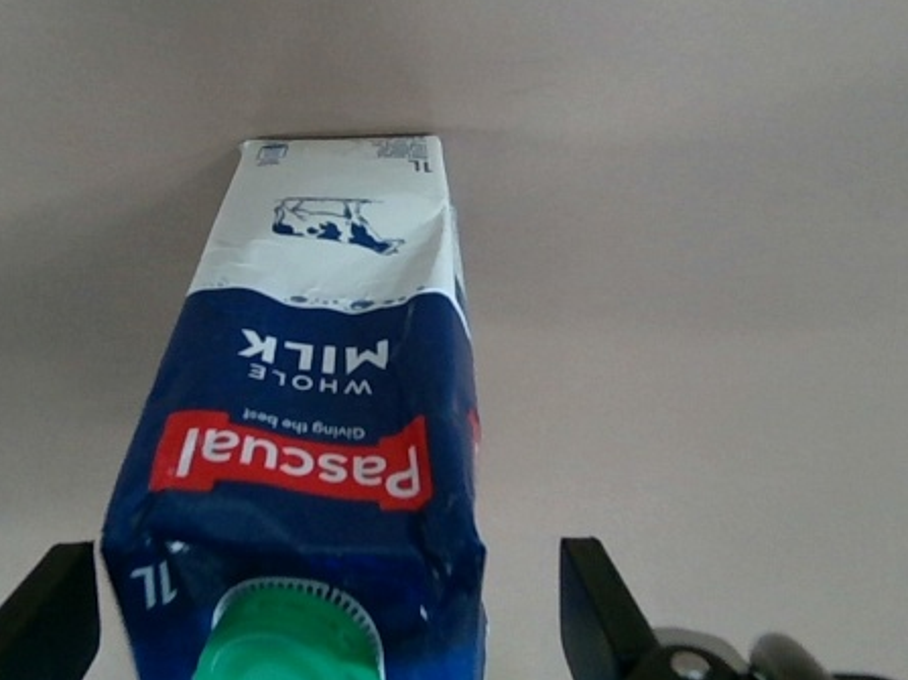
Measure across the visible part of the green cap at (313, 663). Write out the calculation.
Physical size ≈ 3.1 cm
Edges: (198, 663), (382, 663)
Size in pixels = 382 - 198 = 184 px
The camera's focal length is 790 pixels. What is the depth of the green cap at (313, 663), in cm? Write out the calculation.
Depth = focal length × physical size / size in pixels = 790 × 3.1 / 184 = 13.3 cm
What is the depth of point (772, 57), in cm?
28.4
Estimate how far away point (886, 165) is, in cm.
30.3
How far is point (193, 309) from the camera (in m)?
0.20
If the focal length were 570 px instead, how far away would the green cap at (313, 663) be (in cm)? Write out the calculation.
Depth = focal length × physical size / size in pixels = 570 × 3.1 / 184 = 9.6 cm
